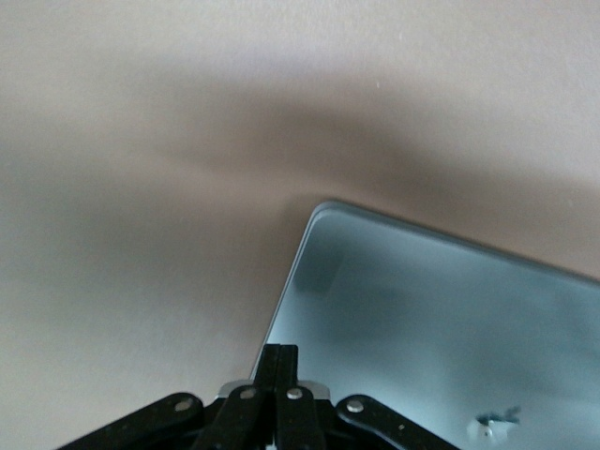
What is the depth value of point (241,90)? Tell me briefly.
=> The picture puts point (241,90) at a depth of 14.3 cm.
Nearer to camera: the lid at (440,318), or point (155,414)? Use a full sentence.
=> Between the lid at (440,318) and point (155,414), the lens is nearest to point (155,414).
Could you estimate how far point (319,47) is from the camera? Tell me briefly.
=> The range from the camera to point (319,47) is 13.6 cm.
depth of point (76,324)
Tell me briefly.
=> The picture puts point (76,324) at a depth of 19.9 cm.
